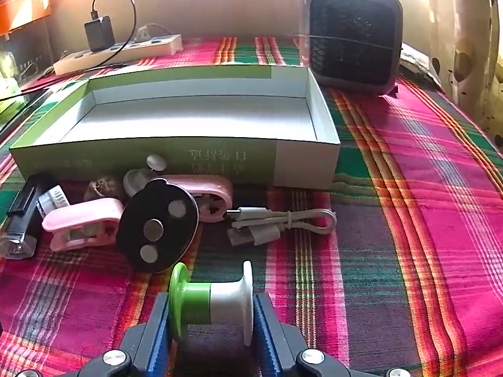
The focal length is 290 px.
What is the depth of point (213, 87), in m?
0.276
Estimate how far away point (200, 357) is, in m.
0.116
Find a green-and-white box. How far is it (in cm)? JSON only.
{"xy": [247, 123], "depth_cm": 23.7}
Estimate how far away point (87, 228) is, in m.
0.153
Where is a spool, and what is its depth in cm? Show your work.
Location: (194, 302)
Edges: (169, 303), (252, 303)
Size in pixels = 252 − 169 = 83 px
Physical size ≈ 3.0 cm
Depth = focal length × physical size ÷ size in pixels = 290 × 3.0 ÷ 83 = 10.5 cm
